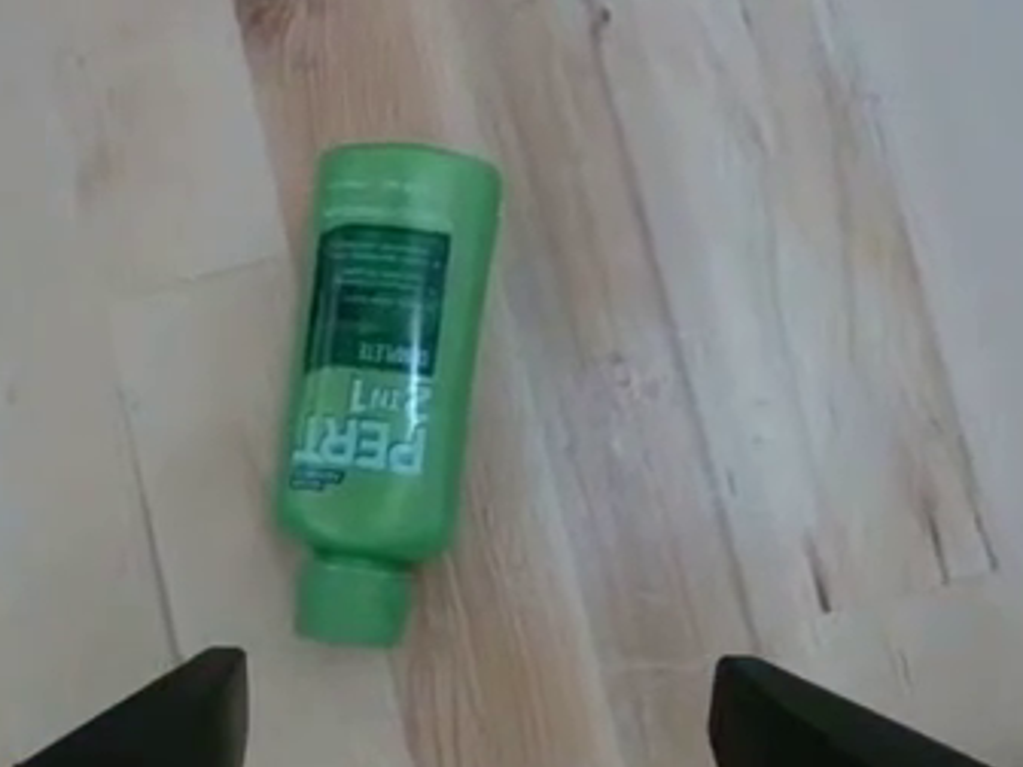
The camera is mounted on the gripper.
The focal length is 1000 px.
the green bottle at (x=409, y=199) maximum length: 3.8 inches
required jaw opening for the green bottle at (x=409, y=199): 1.3 inches
the green cap at (x=357, y=595) width estimate: 0.9 inches
the green bottle at (x=409, y=199) depth estimate: 7.6 inches
the green cap at (x=357, y=595) distance from viewpoint: 7.6 inches
